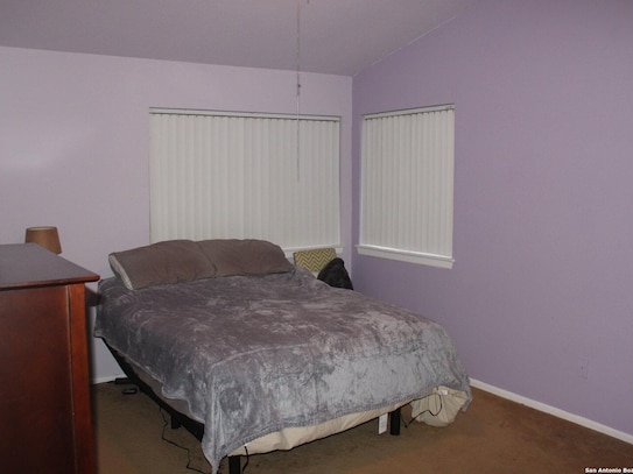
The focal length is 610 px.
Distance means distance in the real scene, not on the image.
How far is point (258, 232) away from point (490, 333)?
6.44ft

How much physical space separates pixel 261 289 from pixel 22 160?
1.75m

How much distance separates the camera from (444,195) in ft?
14.8

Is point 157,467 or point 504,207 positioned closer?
point 157,467

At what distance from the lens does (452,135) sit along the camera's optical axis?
4409mm

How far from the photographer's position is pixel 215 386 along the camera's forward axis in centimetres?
258

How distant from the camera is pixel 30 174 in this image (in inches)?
155

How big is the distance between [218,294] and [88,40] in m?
1.83

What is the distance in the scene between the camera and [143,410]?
374 centimetres

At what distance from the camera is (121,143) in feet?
14.0

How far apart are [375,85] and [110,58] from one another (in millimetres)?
2083

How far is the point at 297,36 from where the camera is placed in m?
4.37

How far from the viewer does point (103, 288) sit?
13.3 feet

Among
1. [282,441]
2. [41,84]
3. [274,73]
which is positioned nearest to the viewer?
[282,441]

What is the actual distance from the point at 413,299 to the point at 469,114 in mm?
1476

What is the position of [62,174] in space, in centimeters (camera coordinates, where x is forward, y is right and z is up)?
(405, -169, 42)

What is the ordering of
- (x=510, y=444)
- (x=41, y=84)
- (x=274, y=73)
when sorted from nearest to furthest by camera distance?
(x=510, y=444) < (x=41, y=84) < (x=274, y=73)

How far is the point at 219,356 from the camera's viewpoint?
270 cm

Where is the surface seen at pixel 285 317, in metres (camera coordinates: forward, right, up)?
(3.27, -0.17, -0.43)

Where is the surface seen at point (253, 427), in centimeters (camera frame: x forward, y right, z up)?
(261, -27, -82)

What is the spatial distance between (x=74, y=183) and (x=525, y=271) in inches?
119

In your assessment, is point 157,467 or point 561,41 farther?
point 561,41

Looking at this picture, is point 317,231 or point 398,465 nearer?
point 398,465
